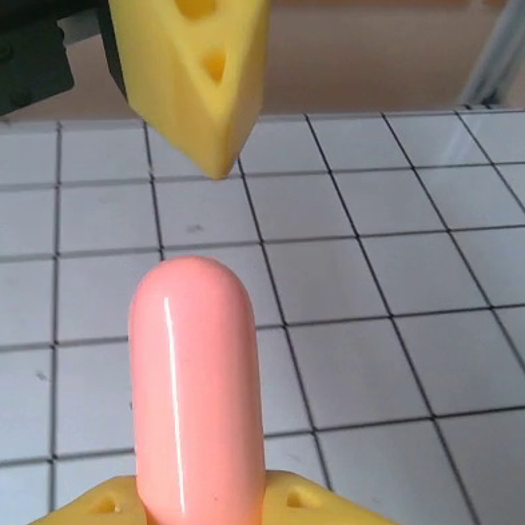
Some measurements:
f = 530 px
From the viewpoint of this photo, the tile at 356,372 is 44.5 cm away.
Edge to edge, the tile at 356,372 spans 9.3 cm.
